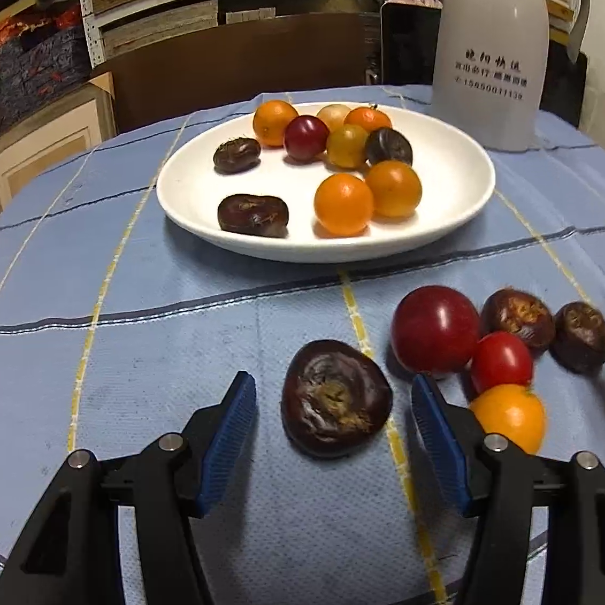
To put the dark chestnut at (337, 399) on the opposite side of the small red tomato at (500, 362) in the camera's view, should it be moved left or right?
right
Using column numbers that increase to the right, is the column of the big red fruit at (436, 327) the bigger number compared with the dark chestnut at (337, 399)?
yes
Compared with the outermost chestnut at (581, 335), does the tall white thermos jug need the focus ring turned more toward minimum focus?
no
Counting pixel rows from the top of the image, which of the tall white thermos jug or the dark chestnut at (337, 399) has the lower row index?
the tall white thermos jug
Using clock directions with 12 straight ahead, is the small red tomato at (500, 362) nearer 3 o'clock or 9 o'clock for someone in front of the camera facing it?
9 o'clock
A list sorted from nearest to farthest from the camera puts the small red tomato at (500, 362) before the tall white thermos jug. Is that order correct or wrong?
correct
